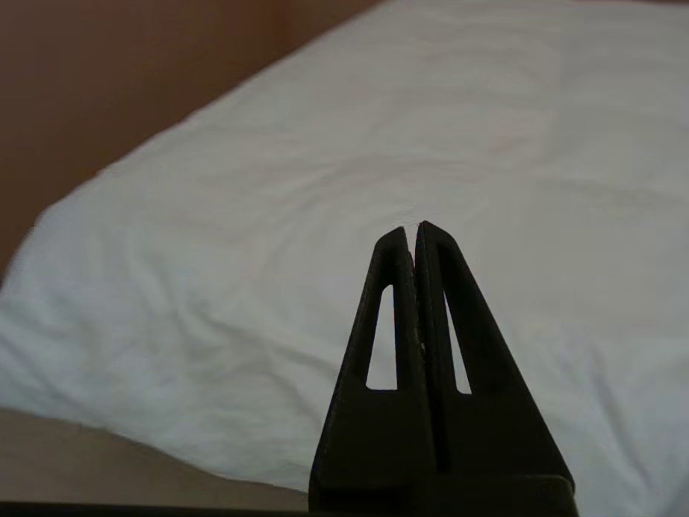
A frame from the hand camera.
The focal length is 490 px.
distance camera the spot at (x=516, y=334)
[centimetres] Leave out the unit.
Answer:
48.6
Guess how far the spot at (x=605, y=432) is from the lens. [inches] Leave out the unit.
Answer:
16.8
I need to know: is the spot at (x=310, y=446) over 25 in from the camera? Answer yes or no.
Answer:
no
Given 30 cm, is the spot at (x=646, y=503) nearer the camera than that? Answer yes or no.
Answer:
no
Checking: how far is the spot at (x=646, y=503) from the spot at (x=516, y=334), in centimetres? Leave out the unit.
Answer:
18.1
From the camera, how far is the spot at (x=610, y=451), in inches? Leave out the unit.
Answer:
16.5
